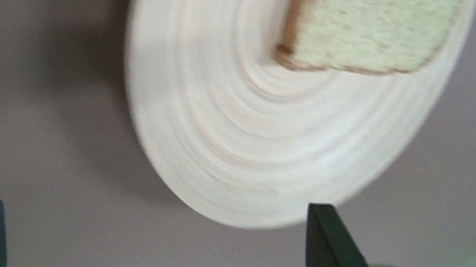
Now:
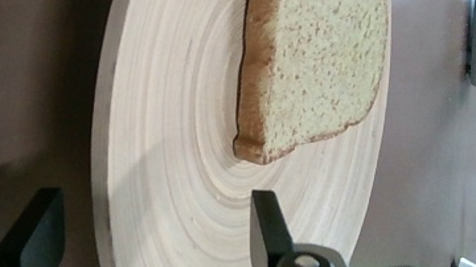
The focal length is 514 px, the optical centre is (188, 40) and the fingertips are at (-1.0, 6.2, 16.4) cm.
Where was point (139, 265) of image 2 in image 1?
[160, 104]
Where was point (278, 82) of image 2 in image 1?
[318, 10]
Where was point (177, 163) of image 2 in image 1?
[213, 46]
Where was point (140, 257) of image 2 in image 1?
[163, 99]
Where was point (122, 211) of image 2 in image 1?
[150, 63]
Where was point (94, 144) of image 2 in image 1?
[132, 8]
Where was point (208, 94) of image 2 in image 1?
[255, 4]
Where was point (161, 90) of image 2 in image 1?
out of view
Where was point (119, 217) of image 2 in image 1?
[146, 66]
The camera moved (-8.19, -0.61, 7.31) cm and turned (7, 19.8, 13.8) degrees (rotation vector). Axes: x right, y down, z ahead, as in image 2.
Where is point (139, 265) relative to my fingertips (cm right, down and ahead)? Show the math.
Match in image 1: (160, 104)
Lens distortion: small
Without the rotation = (160, 104) rotated by (-7, -19.8, -13.8) degrees = (-4, 205)
Disparity in x = -4 - 139 = -143 px
Pixels from centre = -4 - 188 = -192 px
Depth = (focal length * move right - pixels from centre * move ahead) / disparity = (514 * (-8.19) - (-192) * 7.31) / (-143) = (-4209.66 - (-1403.52)) / (-143) = -2806.14 / (-143) = 19.6 cm
Right of the camera = (x - centre x) * depth / focal length = (139 - 188) * 19.6 / 514 = -1.9 cm
Down from the camera = (y - centre y) * depth / focal length = (265 - 40) * 19.6 / 514 = 8.6 cm
From the fingertips = (right, down, depth) - fingertips = (-1.9, 8.6, 19.6) - (-1.0, 6.2, 16.4) = (-0.9, 2.4, 3.2) cm
Between the fingers? no
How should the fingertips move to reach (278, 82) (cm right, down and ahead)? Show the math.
Match in image 1: (318, 10)
Lens distortion: small
Without the rotation = (318, 10) rotated by (-7, -19.8, -13.8) degrees = (136, 65)
Disparity in x = 136 - 278 = -142 px
Pixels from centre = 136 - 188 = -52 px
Depth = (focal length * move right - pixels from centre * move ahead) / disparity = (514 * (-8.19) - (-52) * 7.31) / (-142) = (-4209.66 - (-380.12)) / (-142) = -3829.54 / (-142) = 27.0 cm
Right of the camera = (x - centre x) * depth / focal length = (278 - 188) * 27.0 / 514 = 4.7 cm
Down from the camera = (y - centre y) * depth / focal length = (82 - 40) * 27.0 / 514 = 2.2 cm
From the fingertips = (right, down, depth) - fingertips = (4.7, 2.2, 27.0) - (-1.0, 6.2, 16.4) = (5.7, -4.0, 10.6) cm
Between the fingers? no
